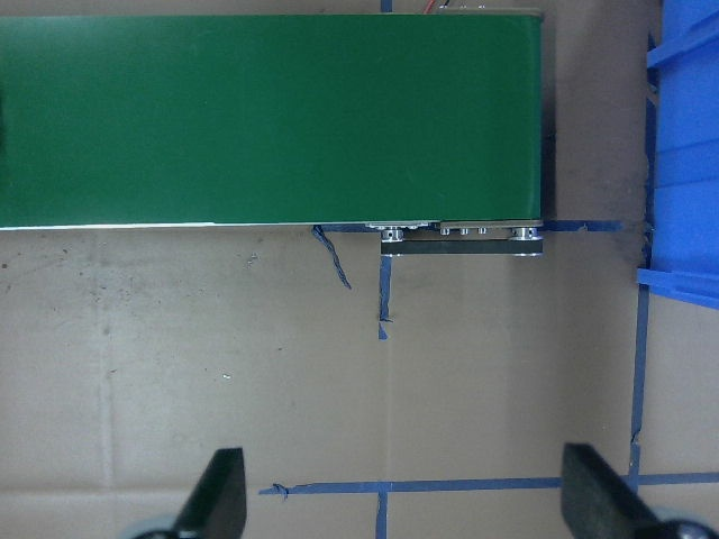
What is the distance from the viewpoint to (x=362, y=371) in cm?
47.0

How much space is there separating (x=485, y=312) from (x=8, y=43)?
0.427 meters

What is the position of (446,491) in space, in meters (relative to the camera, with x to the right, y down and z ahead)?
(0.078, 0.205, 0.483)

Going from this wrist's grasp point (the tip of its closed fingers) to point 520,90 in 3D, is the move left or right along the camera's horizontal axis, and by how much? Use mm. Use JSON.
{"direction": "right", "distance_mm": 106}

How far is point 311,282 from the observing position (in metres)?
0.461

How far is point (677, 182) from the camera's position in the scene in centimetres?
43.3

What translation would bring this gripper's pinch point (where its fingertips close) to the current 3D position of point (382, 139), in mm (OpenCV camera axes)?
(4, -154, 226)

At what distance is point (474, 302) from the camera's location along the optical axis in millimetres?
470

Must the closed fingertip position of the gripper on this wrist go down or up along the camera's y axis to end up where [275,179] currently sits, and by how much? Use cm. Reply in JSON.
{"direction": "up", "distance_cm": 12.4}

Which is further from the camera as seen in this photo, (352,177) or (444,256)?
(444,256)

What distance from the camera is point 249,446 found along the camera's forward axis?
0.471m

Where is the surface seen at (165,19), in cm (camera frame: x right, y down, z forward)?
(-14.0, -17.8, 37.2)

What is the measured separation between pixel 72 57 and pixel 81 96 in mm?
27

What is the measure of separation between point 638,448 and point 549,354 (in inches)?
5.02

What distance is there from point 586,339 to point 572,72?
239 millimetres

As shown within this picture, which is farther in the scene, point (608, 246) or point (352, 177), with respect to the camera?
point (608, 246)

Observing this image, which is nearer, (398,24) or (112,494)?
(398,24)

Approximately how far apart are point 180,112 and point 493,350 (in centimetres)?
32.8

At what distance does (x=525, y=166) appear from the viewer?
0.392 m

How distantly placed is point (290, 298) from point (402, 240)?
0.116 m

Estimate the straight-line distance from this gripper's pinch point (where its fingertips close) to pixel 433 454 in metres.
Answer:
0.343

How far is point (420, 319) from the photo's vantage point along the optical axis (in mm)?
469

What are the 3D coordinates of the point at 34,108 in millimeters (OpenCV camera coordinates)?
(-235, -116, 372)

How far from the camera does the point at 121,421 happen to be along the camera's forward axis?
1.521 ft

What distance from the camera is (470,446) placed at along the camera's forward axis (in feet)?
1.577
